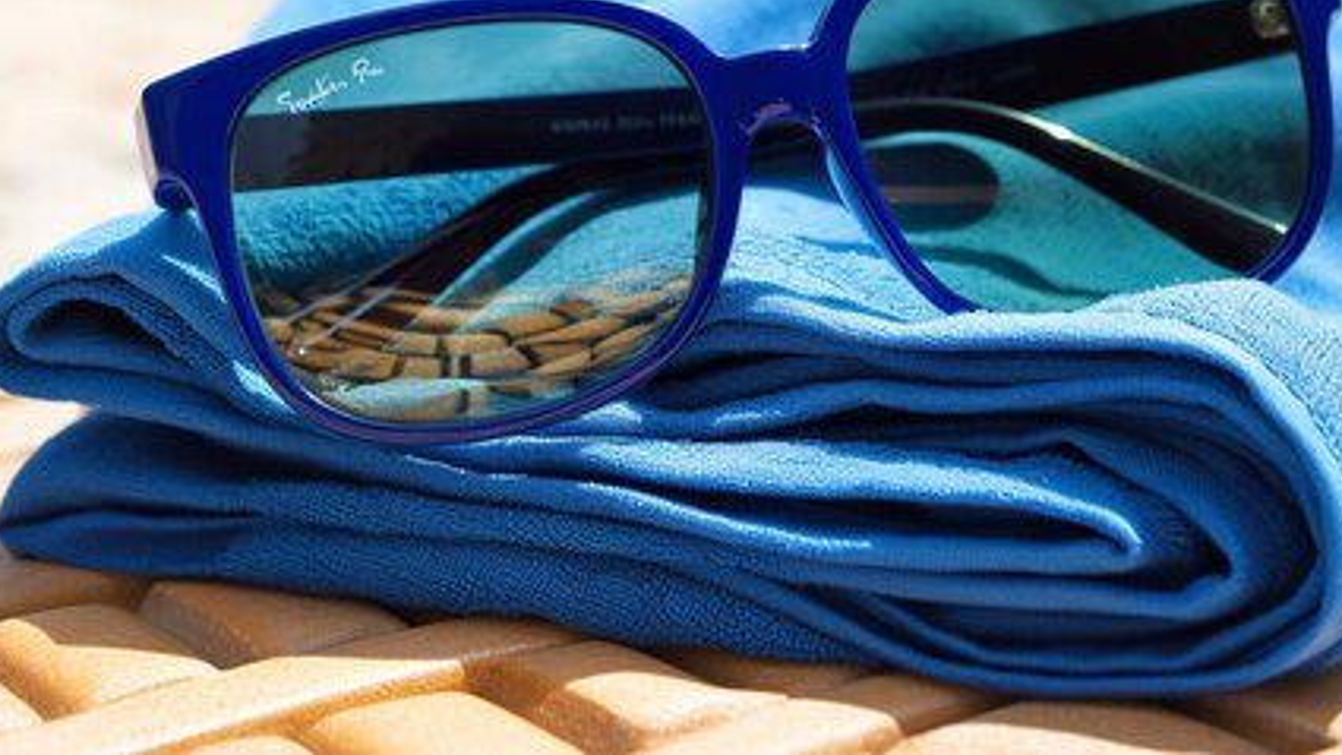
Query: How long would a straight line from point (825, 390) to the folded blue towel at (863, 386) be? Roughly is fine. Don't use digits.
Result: Five millimetres
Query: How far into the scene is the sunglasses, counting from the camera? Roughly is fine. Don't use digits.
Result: Four hundred ninety-nine millimetres
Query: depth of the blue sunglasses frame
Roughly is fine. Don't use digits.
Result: Four hundred ninety-one millimetres
